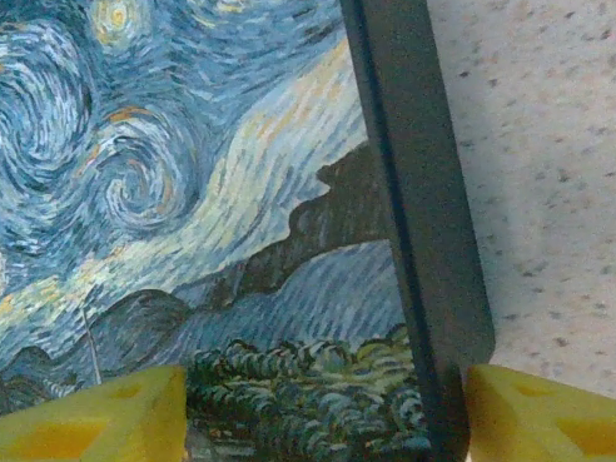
Input: Distance from camera: which is greater, the spot at (564, 287) or the spot at (346, 393)?
Output: spot at (564, 287)
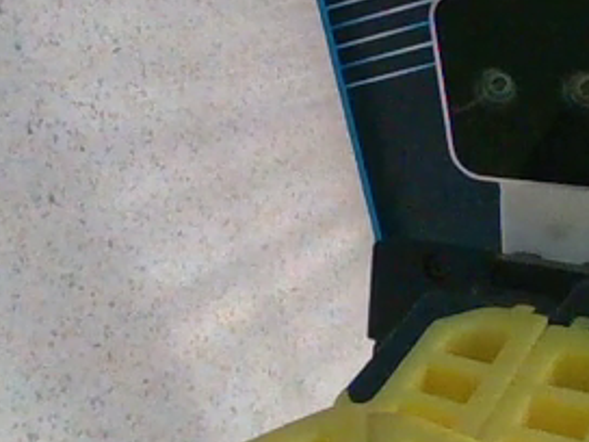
Input: Distance from camera: which is greater, the spot at (347, 256) or the spot at (204, 321)?
Output: spot at (347, 256)
